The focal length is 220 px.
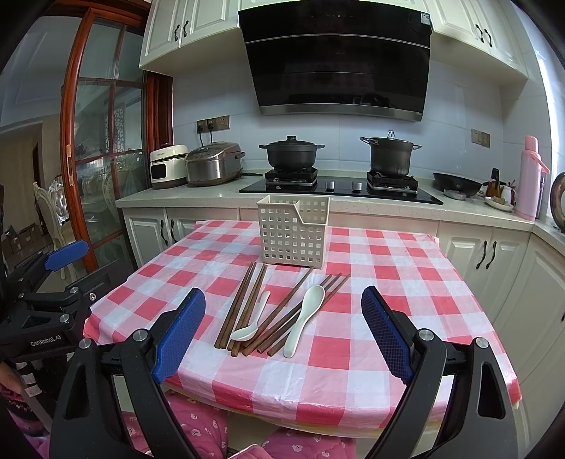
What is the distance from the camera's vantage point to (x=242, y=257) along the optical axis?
0.541 m

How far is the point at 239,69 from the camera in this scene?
107.7 cm

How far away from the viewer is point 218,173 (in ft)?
3.331

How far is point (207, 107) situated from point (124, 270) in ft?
4.786

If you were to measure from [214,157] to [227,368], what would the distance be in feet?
3.089

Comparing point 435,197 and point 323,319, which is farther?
point 435,197

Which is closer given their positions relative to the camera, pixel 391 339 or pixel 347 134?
pixel 391 339

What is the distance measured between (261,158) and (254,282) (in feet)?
3.348

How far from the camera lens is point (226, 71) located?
1.094 metres

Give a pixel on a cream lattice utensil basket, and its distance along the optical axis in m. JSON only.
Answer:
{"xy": [292, 233], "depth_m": 0.461}

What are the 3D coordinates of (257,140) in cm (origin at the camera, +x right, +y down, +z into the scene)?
(-16.1, -57.1, 124.7)

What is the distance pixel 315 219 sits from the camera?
20.11 inches

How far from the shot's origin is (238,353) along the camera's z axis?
0.272 meters

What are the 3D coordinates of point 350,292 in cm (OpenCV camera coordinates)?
(12.8, 11.4, 39.4)

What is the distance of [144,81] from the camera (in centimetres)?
104.5

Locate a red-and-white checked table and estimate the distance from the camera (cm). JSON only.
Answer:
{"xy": [348, 331], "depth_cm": 30.5}

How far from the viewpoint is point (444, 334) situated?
256mm

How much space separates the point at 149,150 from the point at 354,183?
1381 mm

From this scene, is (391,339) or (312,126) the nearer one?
(391,339)
